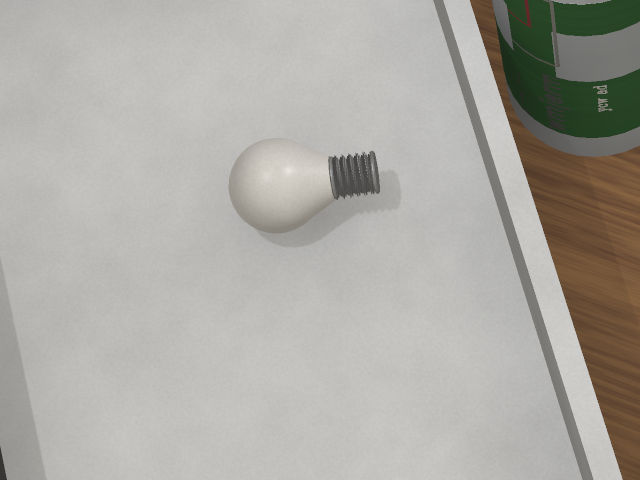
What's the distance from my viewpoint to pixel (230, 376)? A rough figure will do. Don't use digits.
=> twenty-five inches
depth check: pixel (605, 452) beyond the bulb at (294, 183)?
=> nope
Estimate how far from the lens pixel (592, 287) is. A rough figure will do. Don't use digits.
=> twenty-five inches
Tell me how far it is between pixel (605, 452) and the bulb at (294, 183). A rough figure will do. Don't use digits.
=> six inches
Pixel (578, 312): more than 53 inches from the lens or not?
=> nope
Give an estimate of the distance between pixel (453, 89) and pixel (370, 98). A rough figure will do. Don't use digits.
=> one inch
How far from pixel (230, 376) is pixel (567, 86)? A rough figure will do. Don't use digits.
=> five inches
